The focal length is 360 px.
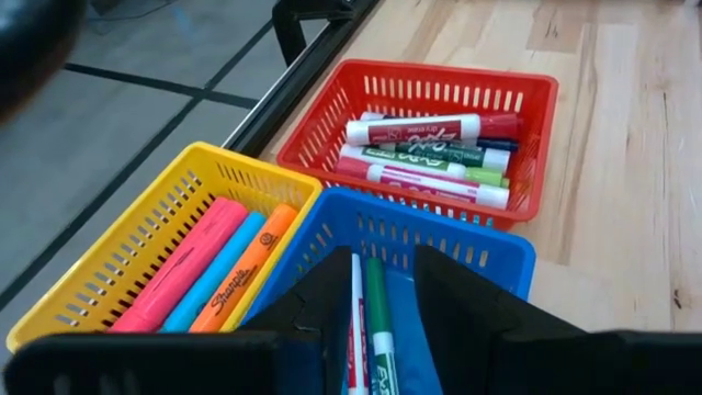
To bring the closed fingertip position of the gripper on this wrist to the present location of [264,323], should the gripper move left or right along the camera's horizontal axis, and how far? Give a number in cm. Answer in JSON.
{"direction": "left", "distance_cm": 2.5}

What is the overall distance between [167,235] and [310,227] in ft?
0.385

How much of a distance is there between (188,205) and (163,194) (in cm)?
1.9

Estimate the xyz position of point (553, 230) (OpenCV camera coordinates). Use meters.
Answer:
(0.127, 0.019, 0.224)

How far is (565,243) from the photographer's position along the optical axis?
0.218m

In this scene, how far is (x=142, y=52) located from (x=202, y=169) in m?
2.635

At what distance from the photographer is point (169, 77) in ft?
6.829

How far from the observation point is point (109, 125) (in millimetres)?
1899

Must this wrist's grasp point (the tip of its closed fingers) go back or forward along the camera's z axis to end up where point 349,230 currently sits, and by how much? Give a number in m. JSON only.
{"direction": "forward", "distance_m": 0.108}

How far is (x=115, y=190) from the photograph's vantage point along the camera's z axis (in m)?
1.582

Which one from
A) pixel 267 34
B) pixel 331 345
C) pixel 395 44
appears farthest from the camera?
pixel 267 34

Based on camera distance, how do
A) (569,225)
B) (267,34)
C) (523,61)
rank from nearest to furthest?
(569,225) < (523,61) < (267,34)

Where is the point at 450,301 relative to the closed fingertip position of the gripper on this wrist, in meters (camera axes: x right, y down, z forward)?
(0.011, 0.003, -0.032)

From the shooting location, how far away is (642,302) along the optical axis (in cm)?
19.1

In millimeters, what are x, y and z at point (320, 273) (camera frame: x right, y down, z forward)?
(-8, 17, 83)

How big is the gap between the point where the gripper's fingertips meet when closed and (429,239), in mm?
86

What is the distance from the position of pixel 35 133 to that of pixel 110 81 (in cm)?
49.9

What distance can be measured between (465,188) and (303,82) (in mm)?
203

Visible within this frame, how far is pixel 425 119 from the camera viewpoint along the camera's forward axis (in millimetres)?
251

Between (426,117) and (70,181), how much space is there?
2.006m

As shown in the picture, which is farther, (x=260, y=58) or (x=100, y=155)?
(x=260, y=58)

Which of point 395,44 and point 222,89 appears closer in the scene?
point 395,44

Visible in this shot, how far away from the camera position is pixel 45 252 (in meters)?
1.440

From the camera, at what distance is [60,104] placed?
2128mm

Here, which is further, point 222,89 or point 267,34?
point 267,34

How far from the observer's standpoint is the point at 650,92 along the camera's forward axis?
27.4cm

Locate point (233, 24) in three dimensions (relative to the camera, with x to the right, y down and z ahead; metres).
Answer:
(-0.795, -1.164, 2.332)
